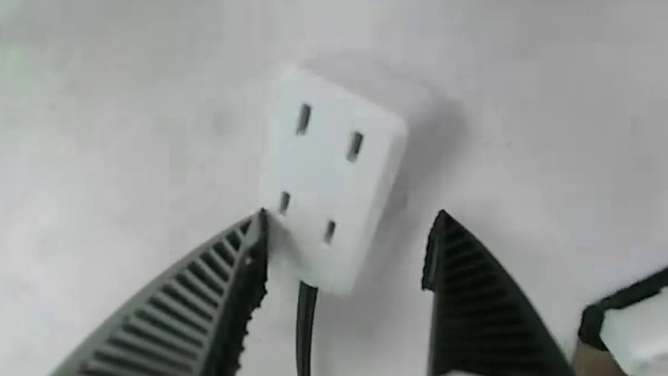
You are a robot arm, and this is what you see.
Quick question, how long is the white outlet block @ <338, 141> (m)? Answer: 0.055m
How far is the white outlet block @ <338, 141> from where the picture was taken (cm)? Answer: 11.9cm
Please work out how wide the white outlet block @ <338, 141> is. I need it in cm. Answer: 3.2cm
